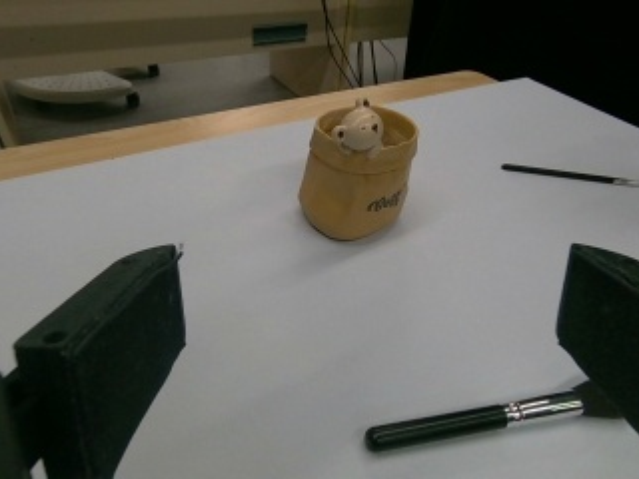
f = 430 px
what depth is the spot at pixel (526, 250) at about 34.1 cm
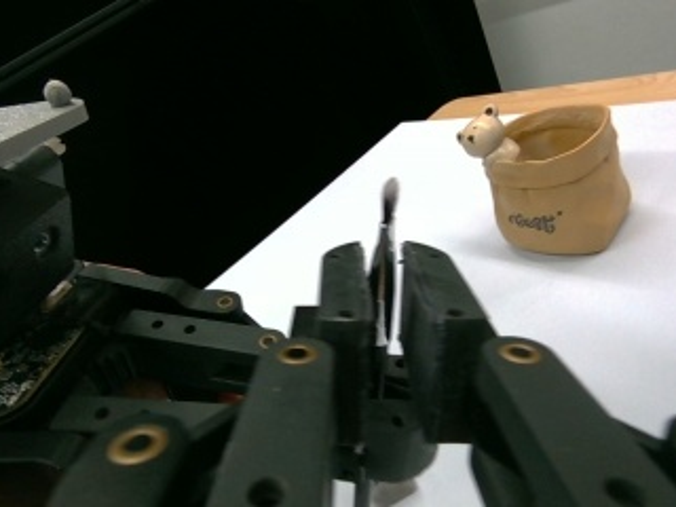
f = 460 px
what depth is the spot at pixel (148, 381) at about 13.7 cm
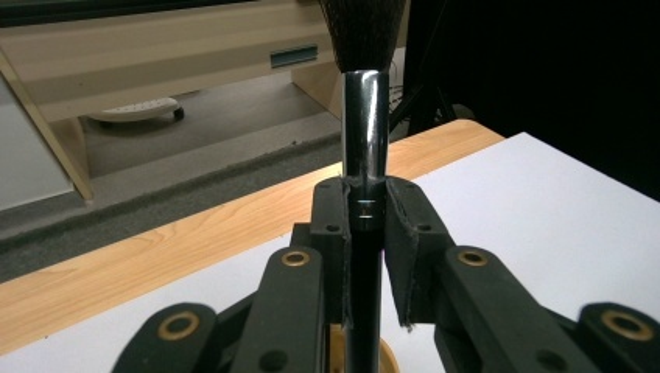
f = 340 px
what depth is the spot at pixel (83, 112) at about 111.4 cm
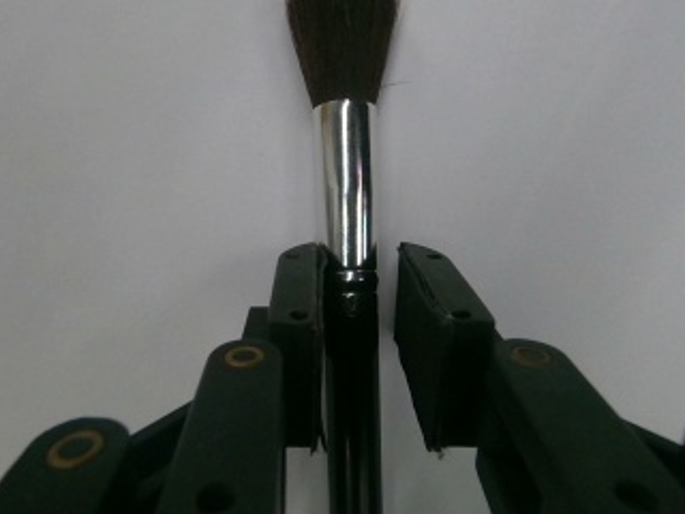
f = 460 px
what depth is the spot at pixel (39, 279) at about 10.6 cm
